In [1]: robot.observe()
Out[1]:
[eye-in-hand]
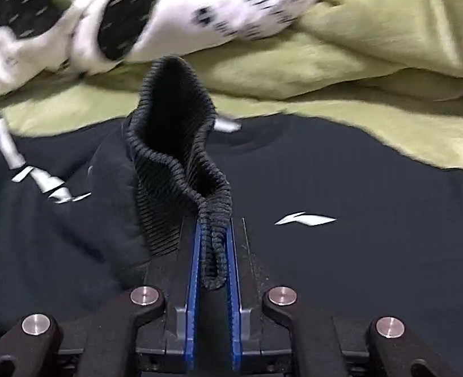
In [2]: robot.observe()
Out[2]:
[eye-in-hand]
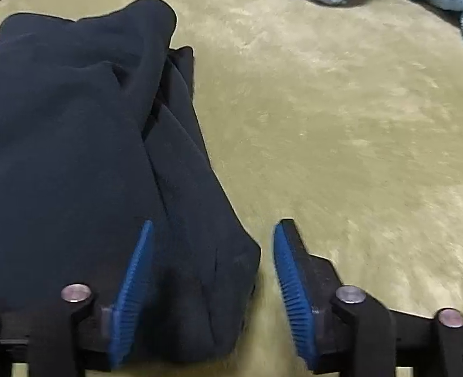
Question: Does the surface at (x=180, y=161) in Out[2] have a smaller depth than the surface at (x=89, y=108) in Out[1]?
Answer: Yes.

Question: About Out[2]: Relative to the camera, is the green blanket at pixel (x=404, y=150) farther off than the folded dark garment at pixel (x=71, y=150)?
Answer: Yes.

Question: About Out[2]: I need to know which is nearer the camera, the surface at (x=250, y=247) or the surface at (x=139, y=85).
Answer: The surface at (x=250, y=247).

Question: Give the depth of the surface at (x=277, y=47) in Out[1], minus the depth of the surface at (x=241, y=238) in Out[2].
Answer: 0.285 meters.

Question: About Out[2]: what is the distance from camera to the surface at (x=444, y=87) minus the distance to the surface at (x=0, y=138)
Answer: ~0.126 meters.

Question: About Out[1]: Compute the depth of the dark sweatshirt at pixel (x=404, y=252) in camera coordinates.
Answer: ~0.280 meters.

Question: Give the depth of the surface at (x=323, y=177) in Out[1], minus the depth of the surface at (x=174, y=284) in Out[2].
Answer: 0.197 meters.

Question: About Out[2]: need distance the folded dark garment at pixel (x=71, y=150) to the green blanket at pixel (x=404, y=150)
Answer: ~0.252 meters.

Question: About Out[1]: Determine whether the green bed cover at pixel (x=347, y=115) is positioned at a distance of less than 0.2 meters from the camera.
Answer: No.

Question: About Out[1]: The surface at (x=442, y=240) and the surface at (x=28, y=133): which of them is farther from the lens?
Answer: The surface at (x=28, y=133).

